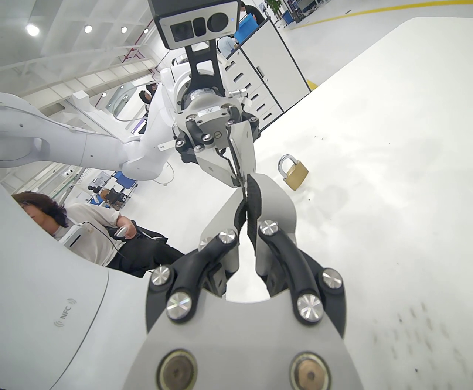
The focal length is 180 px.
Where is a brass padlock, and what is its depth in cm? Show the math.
Position in the image: (293, 173)
Endpoints: (283, 179), (300, 161)
Apparent span = √((300 − 283)² + (179 − 161)²) = 25 px
Actual span ≈ 4.2 cm
Distance = focal length × actual span / apparent span = 180 × 4.2 / 25 = 30.2 cm
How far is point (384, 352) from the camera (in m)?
0.13
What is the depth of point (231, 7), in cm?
12.4
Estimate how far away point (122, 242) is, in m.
1.13
